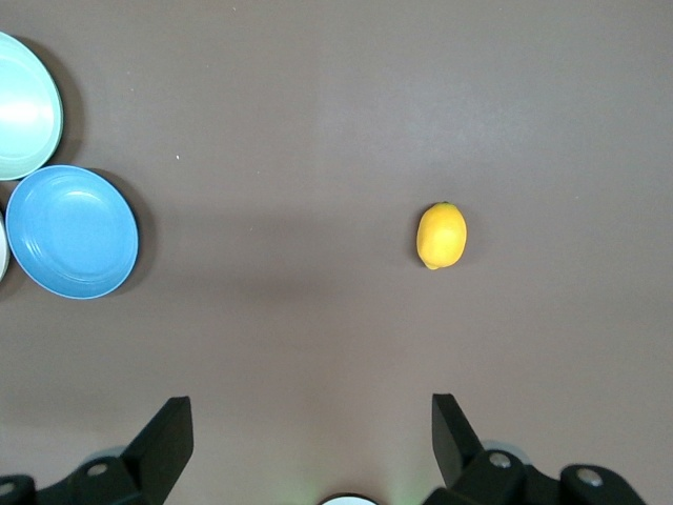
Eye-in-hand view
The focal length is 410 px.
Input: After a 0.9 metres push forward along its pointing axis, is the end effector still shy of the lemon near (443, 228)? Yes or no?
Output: No
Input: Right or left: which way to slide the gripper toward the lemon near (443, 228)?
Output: Right
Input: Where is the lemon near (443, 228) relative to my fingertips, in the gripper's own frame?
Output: Right: 0.147 metres, up: 0.050 metres and forward: 0.364 metres
